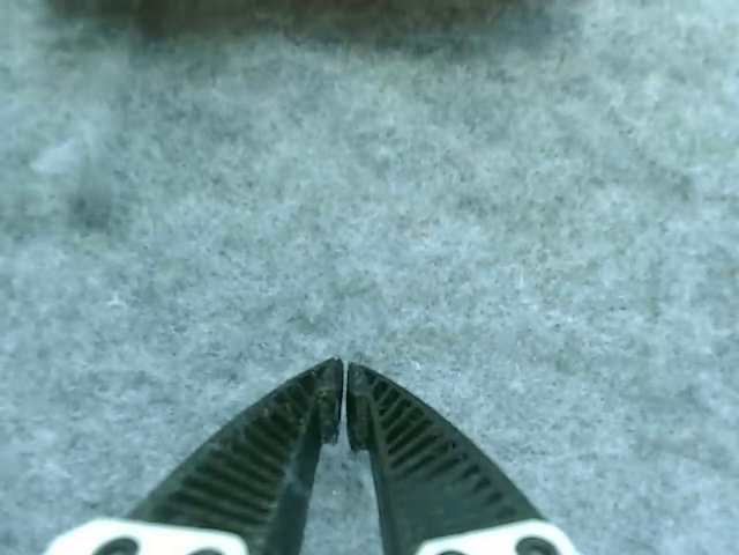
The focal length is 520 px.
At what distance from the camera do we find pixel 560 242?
0.468 ft

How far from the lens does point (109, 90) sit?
14.2 cm

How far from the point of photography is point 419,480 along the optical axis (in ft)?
0.287

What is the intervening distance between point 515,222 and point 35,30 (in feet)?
0.469

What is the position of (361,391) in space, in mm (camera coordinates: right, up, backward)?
(-4, -24, -113)

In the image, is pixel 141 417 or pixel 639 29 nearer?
pixel 141 417

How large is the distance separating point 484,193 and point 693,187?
0.194ft

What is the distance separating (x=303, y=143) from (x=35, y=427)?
0.099 metres

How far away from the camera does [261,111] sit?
0.144 metres

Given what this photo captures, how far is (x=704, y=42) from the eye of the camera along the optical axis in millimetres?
153

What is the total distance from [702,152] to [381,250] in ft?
0.314

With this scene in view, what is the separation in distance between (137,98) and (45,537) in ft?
0.375

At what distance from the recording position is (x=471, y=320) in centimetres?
13.8

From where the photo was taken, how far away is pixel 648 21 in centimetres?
15.3

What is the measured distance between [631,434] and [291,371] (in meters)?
0.090

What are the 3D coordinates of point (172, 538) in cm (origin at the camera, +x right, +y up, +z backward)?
(-2.9, -3.5, -7.1)

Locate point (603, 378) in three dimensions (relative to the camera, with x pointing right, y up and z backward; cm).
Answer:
(5.8, -2.7, -13.8)

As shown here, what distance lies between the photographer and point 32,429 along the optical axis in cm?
13.0

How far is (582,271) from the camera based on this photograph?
0.466 ft
